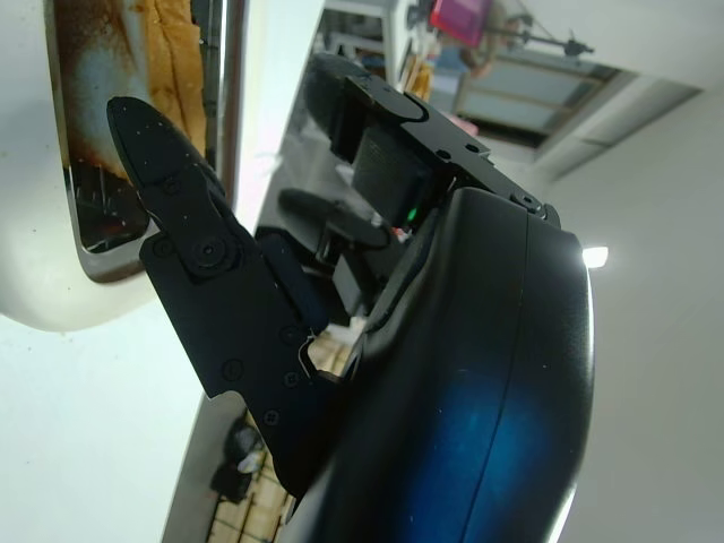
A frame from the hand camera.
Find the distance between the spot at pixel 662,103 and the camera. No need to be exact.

Roughly 2.8 m.

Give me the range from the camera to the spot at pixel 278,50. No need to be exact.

0.5 m, roughly.

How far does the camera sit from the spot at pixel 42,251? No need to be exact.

Close to 0.1 m.

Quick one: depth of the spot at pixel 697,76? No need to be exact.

2.4 m or so.

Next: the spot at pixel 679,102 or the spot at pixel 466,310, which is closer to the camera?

The spot at pixel 466,310 is closer to the camera.

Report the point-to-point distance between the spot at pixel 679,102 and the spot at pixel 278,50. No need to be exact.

3.8 m or so.

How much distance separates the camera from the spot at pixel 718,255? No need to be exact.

Maybe 2.0 m.

